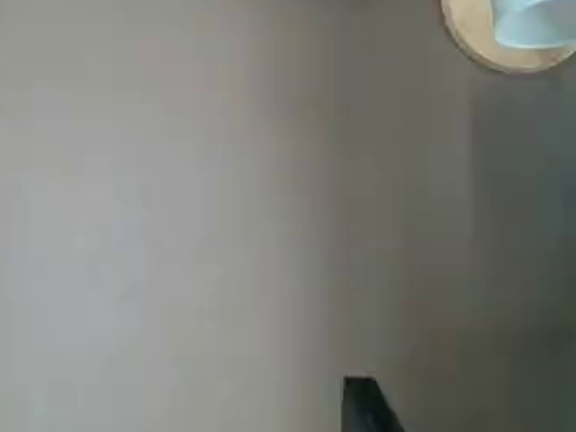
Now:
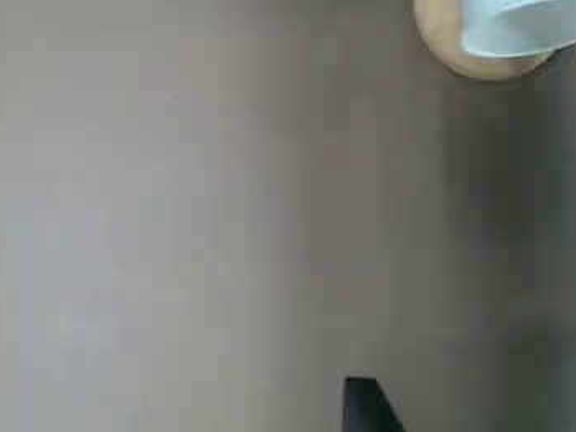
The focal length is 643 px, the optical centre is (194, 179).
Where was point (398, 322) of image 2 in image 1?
[425, 313]
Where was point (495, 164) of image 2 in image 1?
[523, 157]
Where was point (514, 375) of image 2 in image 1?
[540, 367]
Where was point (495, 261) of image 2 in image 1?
[523, 253]
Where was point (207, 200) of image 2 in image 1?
[236, 192]
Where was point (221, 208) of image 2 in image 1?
[251, 200]
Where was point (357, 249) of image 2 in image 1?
[384, 241]
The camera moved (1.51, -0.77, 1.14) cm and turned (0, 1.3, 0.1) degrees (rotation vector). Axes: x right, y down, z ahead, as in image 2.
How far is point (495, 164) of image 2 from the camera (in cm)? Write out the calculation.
Match in image 1: (523, 157)
Lens distortion: small
With the camera's turn undone = (523, 157) rotated by (0, -1.3, -0.1) degrees = (505, 157)
Disparity in x = 505 - 495 = 10 px
Pixels from centre = 505 - 194 = 311 px
Depth = (focal length · move right - pixels from centre · move ahead) / disparity = (643 · 1.51 - 311 · 1.14) / 10 = (970.93 - 354.54) / 10 = 616.39 / 10 = 61.6 cm
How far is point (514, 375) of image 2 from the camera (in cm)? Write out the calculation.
Match in image 1: (540, 367)
Lens distortion: small
With the camera's turn undone = (540, 367) rotated by (0, -1.3, -0.1) degrees = (522, 364)
Disparity in y = 364 - 375 = -11 px
Pixels from centre = 364 - 179 = 185 px
Depth = (focal length · move down - pixels from centre · move ahead) / disparity = (643 · (-0.77) - 185 · 1.14) / (-11) = (-495.11 - 210.9) / (-11) = -706.01 / (-11) = 64.2 cm
